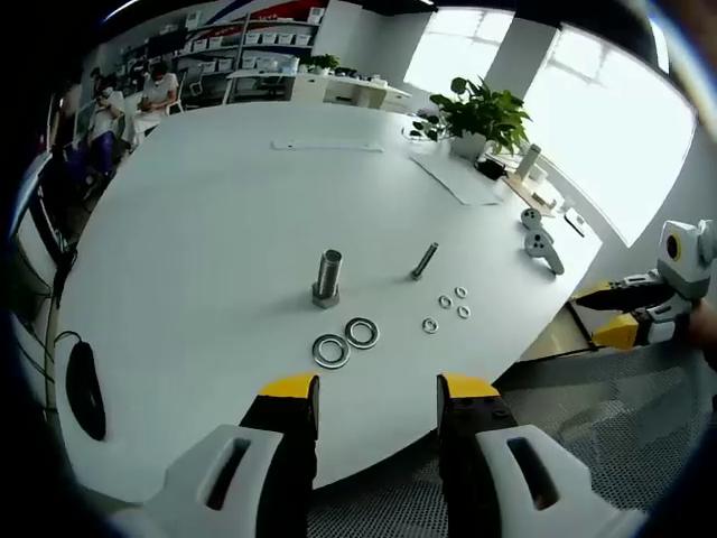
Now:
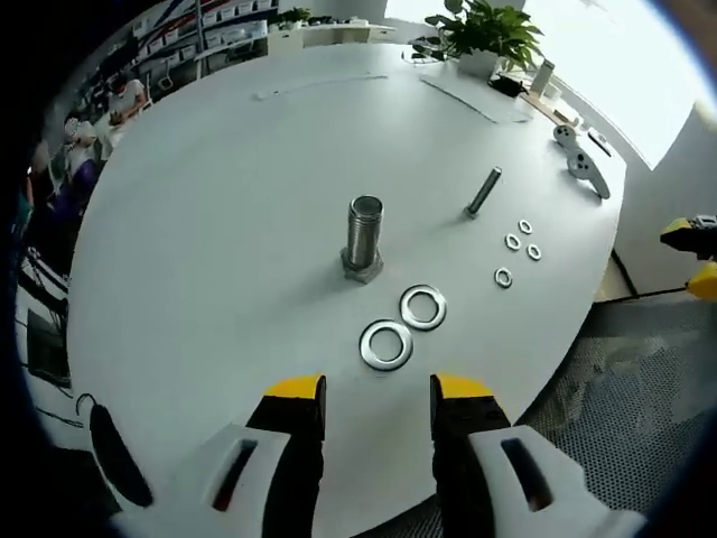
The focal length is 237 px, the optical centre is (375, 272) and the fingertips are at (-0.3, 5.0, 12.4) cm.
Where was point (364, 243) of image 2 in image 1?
[326, 281]
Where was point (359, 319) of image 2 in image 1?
[314, 332]
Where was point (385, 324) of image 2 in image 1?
[333, 339]
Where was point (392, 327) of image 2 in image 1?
[337, 342]
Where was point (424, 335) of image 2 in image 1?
[359, 351]
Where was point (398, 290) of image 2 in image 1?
[346, 318]
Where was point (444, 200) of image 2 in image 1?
[396, 263]
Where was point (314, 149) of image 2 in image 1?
[308, 206]
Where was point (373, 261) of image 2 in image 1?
[333, 295]
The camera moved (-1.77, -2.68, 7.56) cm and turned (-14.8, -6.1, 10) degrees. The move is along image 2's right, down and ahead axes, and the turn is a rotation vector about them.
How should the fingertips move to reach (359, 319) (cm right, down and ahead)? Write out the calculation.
Match in image 1: (314, 332)
Lens distortion: small
With the camera's turn undone = (314, 332) rotated by (14.8, 6.1, -10) degrees = (347, 276)
Shift in y = 276 - 319 = -43 px
Pixels from centre = 276 - 272 = 4 px
Depth = (focal length * move down - pixels from centre * move ahead) / shift = (237 * (-2.68) - 4 * 7.56) / (-43) = (-635.16 - 30.24) / (-43) = -665.4 / (-43) = 15.5 cm
Right of the camera = (x - centre x) * depth / focal length = (359 - 375) * 15.5 / 237 = -1.0 cm
Down from the camera = (y - centre y) * depth / focal length = (319 - 272) * 15.5 / 237 = 3.1 cm
Offset = (right, down, depth) - fingertips = (-1.0, 3.1, 15.5) - (-0.3, 5.0, 12.4) = (-0.7, -1.9, 3.1) cm
Between the fingers? no
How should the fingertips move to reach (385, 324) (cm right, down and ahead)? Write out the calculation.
Match in image 1: (333, 339)
Lens distortion: small
With the camera's turn undone = (333, 339) rotated by (14.8, 6.1, -10) degrees = (366, 280)
Shift in y = 280 - 324 = -44 px
Pixels from centre = 280 - 272 = 8 px
Depth = (focal length * move down - pixels from centre * move ahead) / shift = (237 * (-2.68) - 8 * 7.56) / (-44) = (-635.16 - 60.48) / (-44) = -695.64 / (-44) = 15.8 cm
Right of the camera = (x - centre x) * depth / focal length = (385 - 375) * 15.8 / 237 = 0.7 cm
Down from the camera = (y - centre y) * depth / focal length = (324 - 272) * 15.8 / 237 = 3.5 cm
Offset = (right, down, depth) - fingertips = (0.7, 3.5, 15.8) - (-0.3, 5.0, 12.4) = (1.0, -1.5, 3.4) cm
Between the fingers? no
